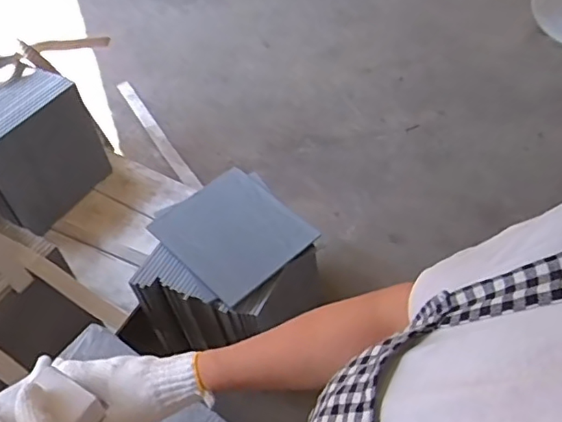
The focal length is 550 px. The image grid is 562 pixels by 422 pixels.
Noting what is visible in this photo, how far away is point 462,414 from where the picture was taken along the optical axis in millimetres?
254

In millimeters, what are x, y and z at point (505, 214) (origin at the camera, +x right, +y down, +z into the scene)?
(698, 10, 1700)

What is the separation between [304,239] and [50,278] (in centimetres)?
59.0

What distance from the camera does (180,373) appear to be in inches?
20.65

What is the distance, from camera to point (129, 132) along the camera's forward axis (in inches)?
79.58

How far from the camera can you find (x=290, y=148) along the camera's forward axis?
78.65 inches

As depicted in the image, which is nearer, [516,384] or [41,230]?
[516,384]

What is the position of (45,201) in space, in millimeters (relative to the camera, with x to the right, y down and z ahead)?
(-620, -26, 1441)

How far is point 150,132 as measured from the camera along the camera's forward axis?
201.2cm

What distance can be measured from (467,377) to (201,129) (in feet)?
6.046

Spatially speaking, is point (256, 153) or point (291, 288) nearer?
point (291, 288)

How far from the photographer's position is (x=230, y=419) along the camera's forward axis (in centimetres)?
77.8

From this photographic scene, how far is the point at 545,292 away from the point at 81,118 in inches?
55.59

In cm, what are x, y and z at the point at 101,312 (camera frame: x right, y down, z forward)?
(-34.7, 19.5, 105.5)

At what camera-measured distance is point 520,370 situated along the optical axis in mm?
248

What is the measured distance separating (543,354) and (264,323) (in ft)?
3.876

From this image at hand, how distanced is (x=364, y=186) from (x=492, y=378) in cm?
169.7

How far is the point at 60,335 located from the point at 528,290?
3.036ft

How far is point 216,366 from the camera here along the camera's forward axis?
0.523 m

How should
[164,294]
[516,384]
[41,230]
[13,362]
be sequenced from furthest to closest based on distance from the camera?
[41,230] → [164,294] → [13,362] → [516,384]

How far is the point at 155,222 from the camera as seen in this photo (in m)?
1.373

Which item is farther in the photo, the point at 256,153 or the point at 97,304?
the point at 256,153

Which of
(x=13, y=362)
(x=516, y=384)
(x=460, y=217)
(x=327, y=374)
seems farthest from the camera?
(x=460, y=217)
